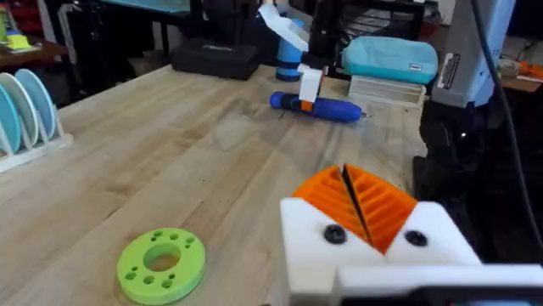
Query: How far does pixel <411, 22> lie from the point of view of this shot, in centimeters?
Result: Somewhere near 154.0 cm.
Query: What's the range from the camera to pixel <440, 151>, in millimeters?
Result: 418 mm.
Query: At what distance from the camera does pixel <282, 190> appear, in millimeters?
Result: Roughly 471 mm.
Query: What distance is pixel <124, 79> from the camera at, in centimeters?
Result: The depth is 237.2 cm.
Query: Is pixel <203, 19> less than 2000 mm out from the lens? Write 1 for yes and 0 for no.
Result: 1
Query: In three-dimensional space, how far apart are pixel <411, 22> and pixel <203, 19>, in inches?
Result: Best guess: 42.9 in.
